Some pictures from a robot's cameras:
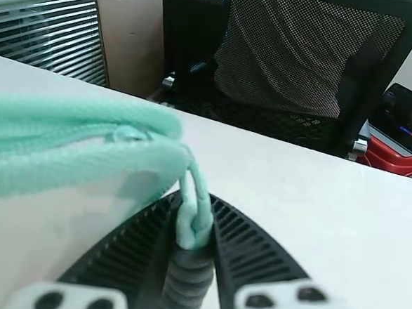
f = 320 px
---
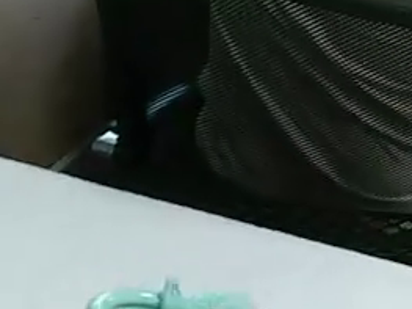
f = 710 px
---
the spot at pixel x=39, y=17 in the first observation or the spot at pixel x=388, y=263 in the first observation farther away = The spot at pixel x=39, y=17 in the first observation.
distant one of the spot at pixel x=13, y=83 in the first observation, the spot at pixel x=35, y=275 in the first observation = The spot at pixel x=13, y=83 in the first observation.
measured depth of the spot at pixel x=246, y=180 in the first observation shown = 386 mm.
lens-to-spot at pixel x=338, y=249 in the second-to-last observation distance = 331 mm.
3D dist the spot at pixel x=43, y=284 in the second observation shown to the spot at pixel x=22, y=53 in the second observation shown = 867 mm.
